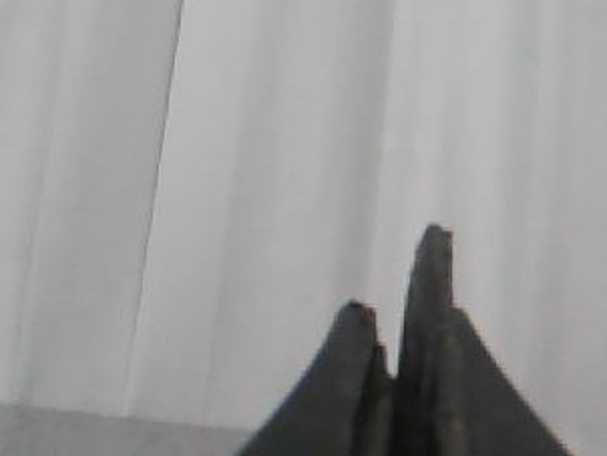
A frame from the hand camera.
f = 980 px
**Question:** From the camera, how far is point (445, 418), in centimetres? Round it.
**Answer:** 9cm

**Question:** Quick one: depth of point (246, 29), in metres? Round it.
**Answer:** 0.80m

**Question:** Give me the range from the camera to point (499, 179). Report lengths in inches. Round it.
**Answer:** 31in

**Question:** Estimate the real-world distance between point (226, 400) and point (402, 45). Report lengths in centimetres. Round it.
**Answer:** 32cm

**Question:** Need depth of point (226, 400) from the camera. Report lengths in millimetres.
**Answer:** 811mm

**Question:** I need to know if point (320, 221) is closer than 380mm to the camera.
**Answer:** No

